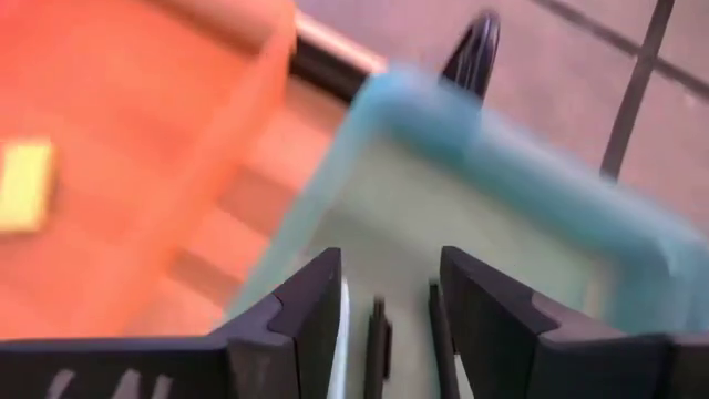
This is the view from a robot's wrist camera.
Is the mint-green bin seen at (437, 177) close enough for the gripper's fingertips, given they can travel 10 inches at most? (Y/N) Y
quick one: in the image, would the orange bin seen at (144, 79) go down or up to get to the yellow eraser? Down
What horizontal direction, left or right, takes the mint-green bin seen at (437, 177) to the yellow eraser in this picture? Left
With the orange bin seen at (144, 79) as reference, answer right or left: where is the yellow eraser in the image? Left
